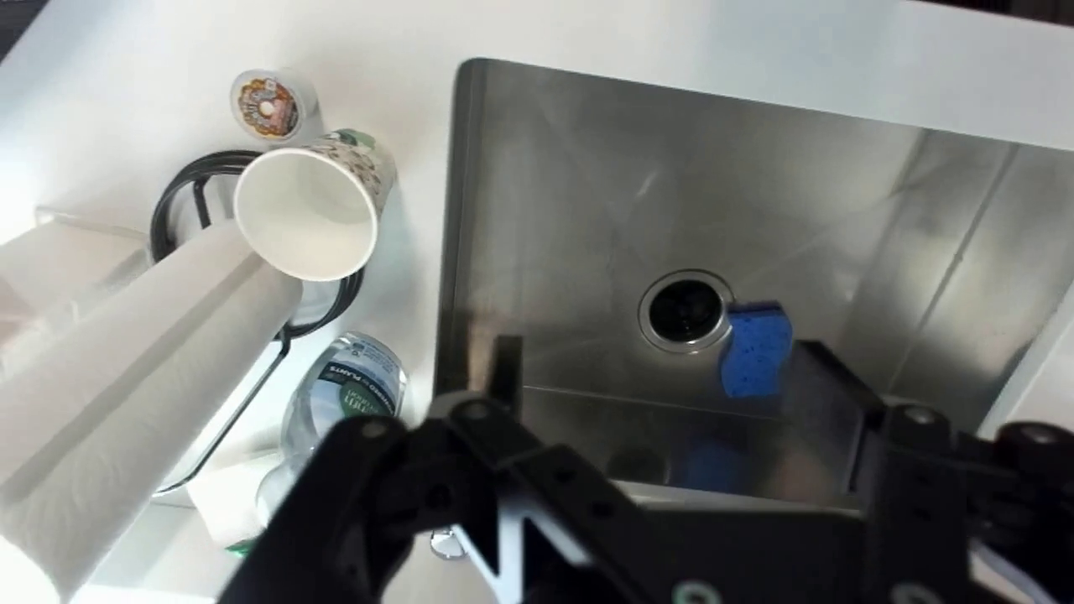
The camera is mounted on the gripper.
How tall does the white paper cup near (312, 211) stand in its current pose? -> roughly 118 millimeters
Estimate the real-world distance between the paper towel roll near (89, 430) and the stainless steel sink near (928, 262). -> roughly 810 millimeters
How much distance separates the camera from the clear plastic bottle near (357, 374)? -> roughly 521 millimeters
